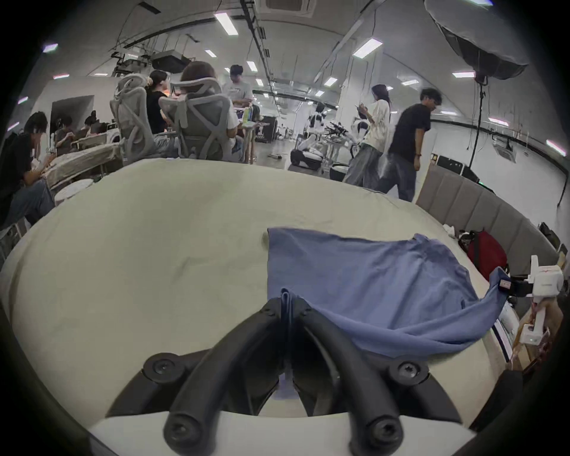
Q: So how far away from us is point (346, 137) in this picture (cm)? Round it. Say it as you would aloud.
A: two hundred fifty-five centimetres
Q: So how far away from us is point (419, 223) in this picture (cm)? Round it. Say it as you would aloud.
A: sixty-eight centimetres
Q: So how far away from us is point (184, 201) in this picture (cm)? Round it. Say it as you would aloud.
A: forty-two centimetres
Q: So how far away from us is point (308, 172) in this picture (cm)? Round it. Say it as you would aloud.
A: three hundred thirty-six centimetres
